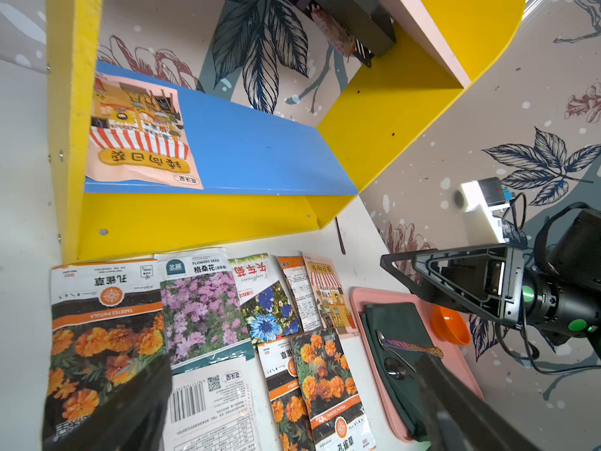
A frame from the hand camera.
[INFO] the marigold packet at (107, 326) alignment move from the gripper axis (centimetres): left: 21.6 and down: 14.7
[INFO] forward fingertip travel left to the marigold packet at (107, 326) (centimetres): 14.8
